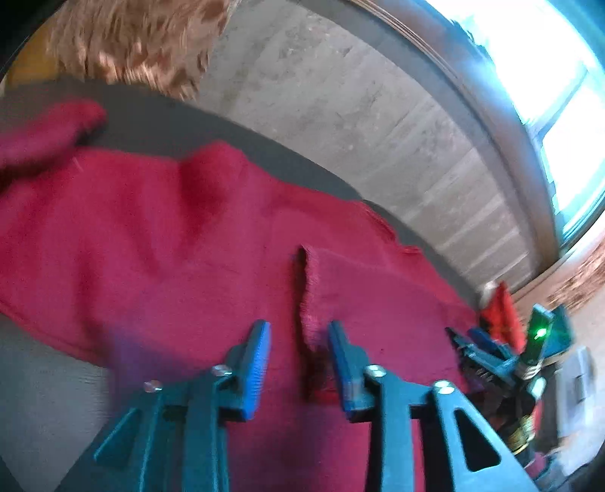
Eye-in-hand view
Compute the depth of the point at (387, 116) in camera coordinates. (Unit: centimetres) 39.0 centimetres
What's the front-to-back distance from the point at (151, 211) to the point at (444, 168), relative to the camera? (Unit: centimetres) 32.5 centimetres
the point at (211, 120) or the point at (349, 294) nearer to camera the point at (349, 294)
Measure the straight-line distance from the point at (387, 116) to the point at (444, 168). (Unit: centimetres) 19.0 centimetres
